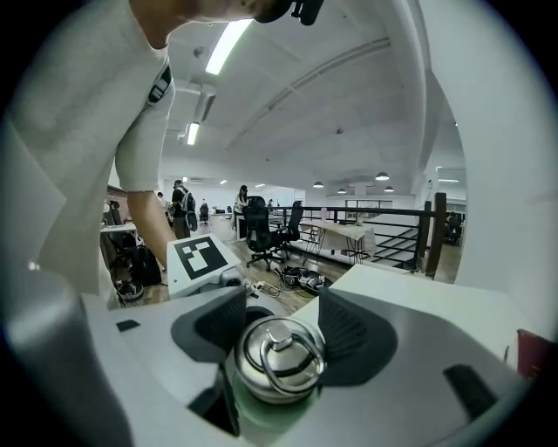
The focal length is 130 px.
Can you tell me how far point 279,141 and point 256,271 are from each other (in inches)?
181.55

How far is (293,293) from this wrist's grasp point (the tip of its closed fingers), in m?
1.59

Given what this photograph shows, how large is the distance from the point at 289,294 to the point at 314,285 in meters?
0.32

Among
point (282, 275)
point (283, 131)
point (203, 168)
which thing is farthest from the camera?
point (203, 168)

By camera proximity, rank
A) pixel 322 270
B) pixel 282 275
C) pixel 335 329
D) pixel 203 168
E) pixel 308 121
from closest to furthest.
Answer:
pixel 335 329 < pixel 282 275 < pixel 322 270 < pixel 308 121 < pixel 203 168

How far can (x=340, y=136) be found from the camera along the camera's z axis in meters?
3.87

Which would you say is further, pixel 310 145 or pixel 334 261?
pixel 310 145

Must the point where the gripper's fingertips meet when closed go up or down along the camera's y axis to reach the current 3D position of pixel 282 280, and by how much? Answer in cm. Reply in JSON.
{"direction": "down", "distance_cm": 74.9}

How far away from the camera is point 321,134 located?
388.4 cm

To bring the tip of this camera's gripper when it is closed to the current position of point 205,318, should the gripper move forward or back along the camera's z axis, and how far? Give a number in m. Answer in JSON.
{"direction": "back", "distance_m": 0.055}

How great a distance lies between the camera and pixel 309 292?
1.46 meters

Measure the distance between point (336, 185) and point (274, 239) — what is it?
15.946 ft

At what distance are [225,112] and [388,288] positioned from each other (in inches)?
166.91

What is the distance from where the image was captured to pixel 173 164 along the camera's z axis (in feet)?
12.33

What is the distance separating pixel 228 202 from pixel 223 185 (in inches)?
30.20

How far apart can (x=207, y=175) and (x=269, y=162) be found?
8.750 feet

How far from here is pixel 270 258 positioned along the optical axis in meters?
2.52

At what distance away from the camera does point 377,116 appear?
2.52 meters

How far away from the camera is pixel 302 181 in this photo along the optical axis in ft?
20.35

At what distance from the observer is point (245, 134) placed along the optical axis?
383.1 centimetres

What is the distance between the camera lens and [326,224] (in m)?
2.06

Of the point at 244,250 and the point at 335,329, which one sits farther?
the point at 244,250

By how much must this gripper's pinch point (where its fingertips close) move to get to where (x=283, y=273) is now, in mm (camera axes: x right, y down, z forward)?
(35, 675, 1700)

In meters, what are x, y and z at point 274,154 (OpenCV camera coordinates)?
(-0.347, -3.073, 5.577)

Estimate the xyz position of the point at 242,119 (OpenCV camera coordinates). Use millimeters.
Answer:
(-1080, -2866, 3015)

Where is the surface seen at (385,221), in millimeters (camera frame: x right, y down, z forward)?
(1839, -25, 1978)

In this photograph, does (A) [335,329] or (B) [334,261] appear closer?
(A) [335,329]
